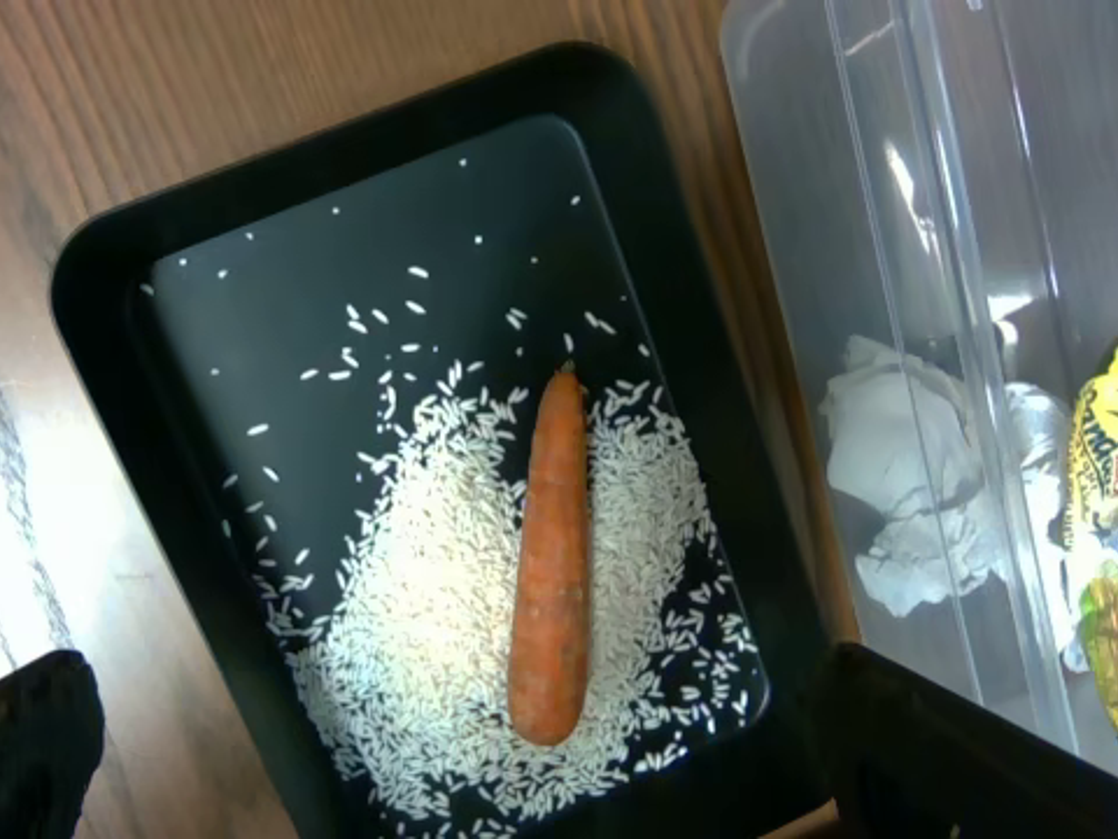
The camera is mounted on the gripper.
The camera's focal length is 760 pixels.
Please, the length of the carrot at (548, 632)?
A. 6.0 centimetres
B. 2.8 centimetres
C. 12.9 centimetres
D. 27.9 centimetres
C
